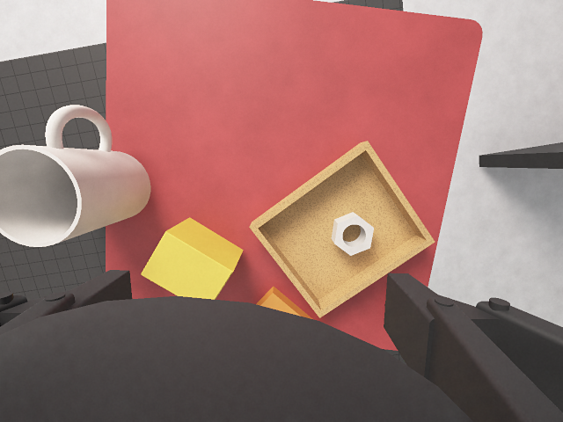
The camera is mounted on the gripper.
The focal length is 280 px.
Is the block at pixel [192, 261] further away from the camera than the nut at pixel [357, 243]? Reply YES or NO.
NO.
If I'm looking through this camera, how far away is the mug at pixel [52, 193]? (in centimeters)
Around 26.2 centimeters.
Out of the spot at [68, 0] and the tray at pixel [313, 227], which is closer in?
The tray at pixel [313, 227].
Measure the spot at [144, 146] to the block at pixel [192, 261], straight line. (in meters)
Around 0.142 meters.
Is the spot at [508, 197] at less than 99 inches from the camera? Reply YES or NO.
YES.
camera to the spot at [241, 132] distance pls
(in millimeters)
Around 296 millimeters.
